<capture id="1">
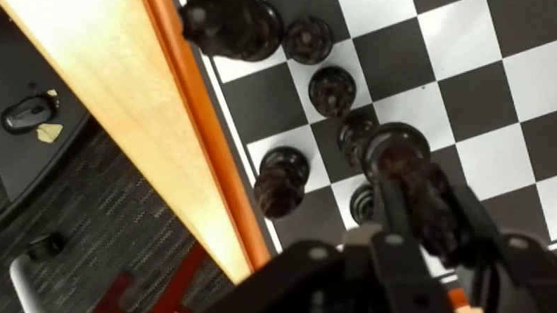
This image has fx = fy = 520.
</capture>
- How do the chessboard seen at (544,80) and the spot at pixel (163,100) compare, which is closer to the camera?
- the chessboard seen at (544,80)
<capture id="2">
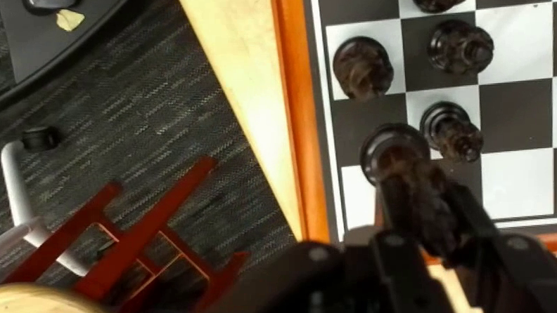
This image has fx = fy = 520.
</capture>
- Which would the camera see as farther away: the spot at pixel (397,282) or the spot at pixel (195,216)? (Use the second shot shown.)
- the spot at pixel (195,216)
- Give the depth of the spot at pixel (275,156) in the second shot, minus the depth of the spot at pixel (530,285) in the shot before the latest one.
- 22 cm
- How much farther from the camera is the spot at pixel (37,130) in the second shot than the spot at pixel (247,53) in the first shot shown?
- 118 cm
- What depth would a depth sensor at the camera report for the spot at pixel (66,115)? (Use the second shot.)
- ~143 cm
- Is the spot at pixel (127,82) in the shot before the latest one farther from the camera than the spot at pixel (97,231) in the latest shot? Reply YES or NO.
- NO
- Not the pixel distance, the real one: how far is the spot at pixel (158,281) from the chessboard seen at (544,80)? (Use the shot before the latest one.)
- ~135 cm
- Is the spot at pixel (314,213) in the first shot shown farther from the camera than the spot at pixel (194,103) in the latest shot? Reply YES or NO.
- NO
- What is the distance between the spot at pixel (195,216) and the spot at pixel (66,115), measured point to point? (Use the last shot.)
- ~43 cm
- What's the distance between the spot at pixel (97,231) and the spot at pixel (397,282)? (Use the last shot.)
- ~147 cm
